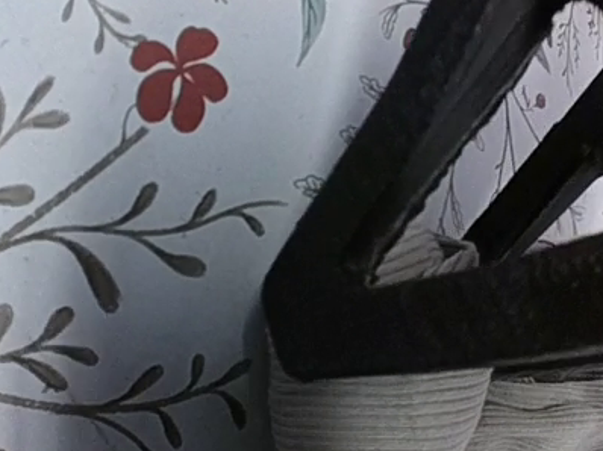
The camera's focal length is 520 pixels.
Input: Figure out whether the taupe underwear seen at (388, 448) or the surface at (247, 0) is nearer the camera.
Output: The taupe underwear seen at (388, 448).
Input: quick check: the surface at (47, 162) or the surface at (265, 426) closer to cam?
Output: The surface at (47, 162).
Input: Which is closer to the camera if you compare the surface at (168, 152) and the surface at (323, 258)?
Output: The surface at (323, 258).
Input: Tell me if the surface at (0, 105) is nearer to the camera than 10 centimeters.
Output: Yes.
